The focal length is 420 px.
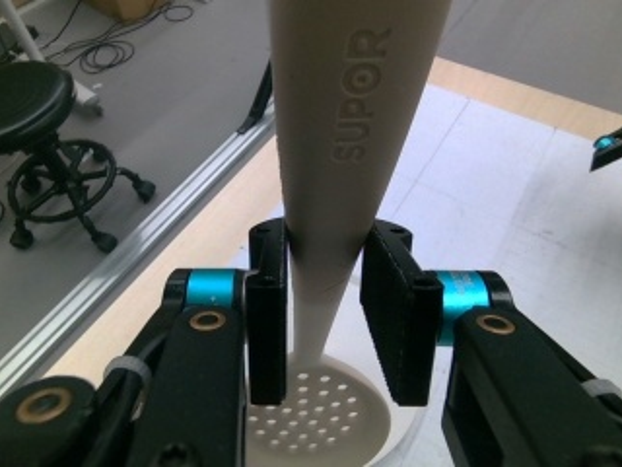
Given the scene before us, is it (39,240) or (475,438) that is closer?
(475,438)

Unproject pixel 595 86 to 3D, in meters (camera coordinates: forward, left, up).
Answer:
(1.569, -1.021, 0.528)

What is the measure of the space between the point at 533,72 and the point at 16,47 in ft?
7.12

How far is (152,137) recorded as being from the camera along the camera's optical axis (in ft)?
4.94

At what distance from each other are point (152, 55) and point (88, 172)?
77.5 centimetres

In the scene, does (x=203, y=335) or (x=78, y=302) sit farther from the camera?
(x=78, y=302)

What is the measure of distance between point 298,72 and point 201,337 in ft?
0.14

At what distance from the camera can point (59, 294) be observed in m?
1.20

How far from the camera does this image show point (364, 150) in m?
0.07

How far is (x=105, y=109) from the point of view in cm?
158.7

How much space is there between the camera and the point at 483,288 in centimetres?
8.1

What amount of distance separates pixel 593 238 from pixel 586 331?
123mm

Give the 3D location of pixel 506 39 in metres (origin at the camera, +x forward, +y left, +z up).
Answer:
(1.741, -0.785, 0.781)

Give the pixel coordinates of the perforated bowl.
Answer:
[325,419]

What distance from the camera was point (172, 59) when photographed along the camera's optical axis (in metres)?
1.76

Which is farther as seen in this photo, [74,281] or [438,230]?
[74,281]

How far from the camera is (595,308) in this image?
1.502 ft

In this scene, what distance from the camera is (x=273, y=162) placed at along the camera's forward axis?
1.945 feet
